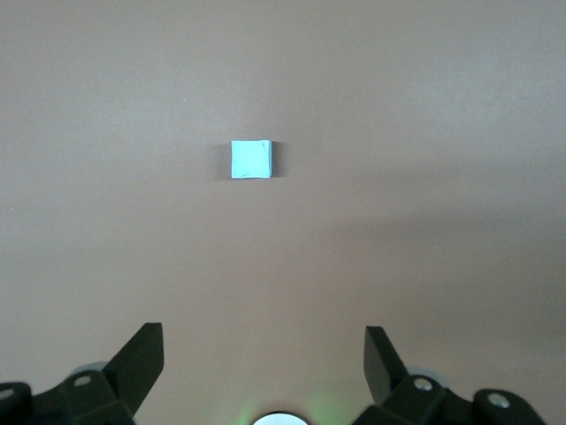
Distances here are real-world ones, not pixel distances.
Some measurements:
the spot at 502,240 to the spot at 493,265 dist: 1.9 inches.
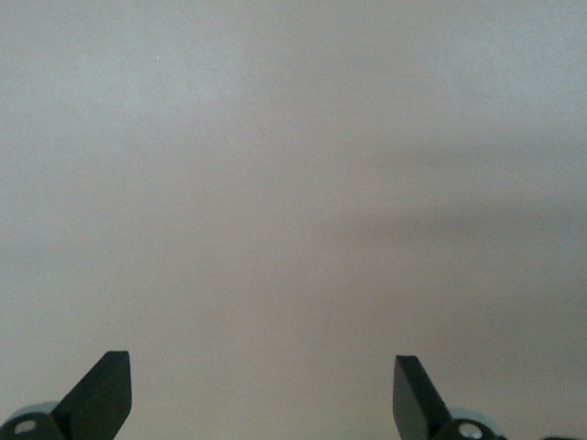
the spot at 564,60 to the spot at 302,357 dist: 20.5 inches.
